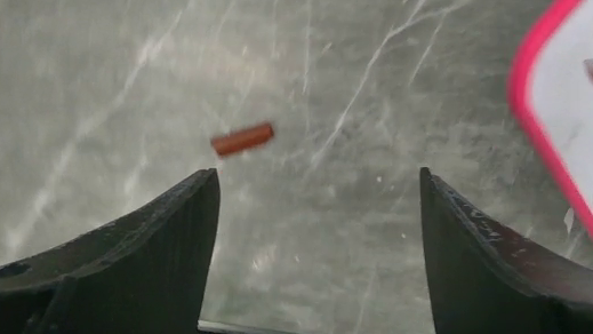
| the small red-brown cap left/right from fingers | 0.060 m to the left |
| the small red-brown cap approach-axis distance ahead of gripper | 0.118 m |
